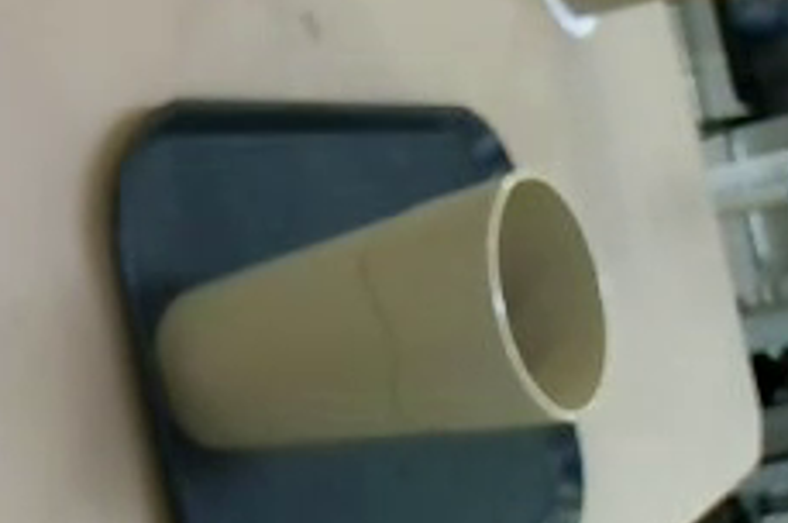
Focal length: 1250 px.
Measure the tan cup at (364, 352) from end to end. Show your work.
Real size ≈ 16.6 cm
Opposite edges: (177, 412), (597, 280)
Apparent size = √((597 − 177)² + (412 − 280)²) = 440 px
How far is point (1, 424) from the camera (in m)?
0.400
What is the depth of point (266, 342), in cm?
43.4
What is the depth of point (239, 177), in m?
0.536
